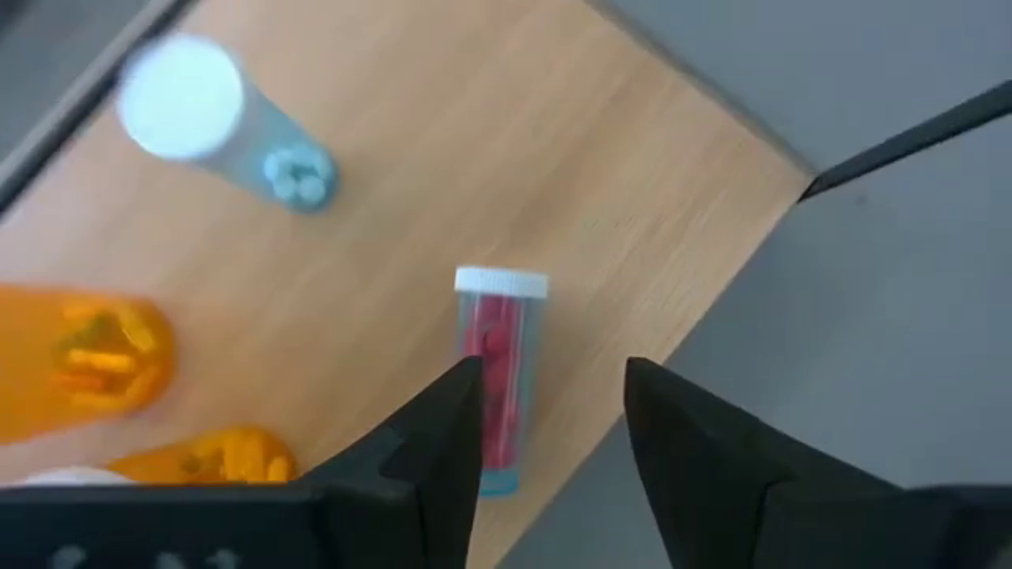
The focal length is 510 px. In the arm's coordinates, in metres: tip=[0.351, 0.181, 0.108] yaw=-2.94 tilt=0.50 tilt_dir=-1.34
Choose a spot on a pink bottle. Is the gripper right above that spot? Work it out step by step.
Pink bottle: pixel (498, 373)
Spot straight below the gripper: (546, 375)
Error right in the image ≈ -0.014 m
Error up in the image ≈ 0.001 m
Image right, in the arm's axes = (cos(yaw), sin(yaw)) = (cos(-2.94), sin(-2.94)) = (-0.980, -0.200)
Image up, in the arm's axes = (-sin(yaw), cos(yaw)) = (0.200, -0.980)
Move = error right * image right + error up * image up = -0.014 * (-0.980, -0.200) + 0.001 * (0.200, -0.980) = (0.014, 0.002) m
Goal = tip + move = (0.351, 0.181) + (0.014, 0.002) = (0.365, 0.183) m
Distance to move = sqrt(0.014^2 + 0.002^2) = 0.014 m
Lined up (within 0.02 m)? 0.014 < 0.02, so yes
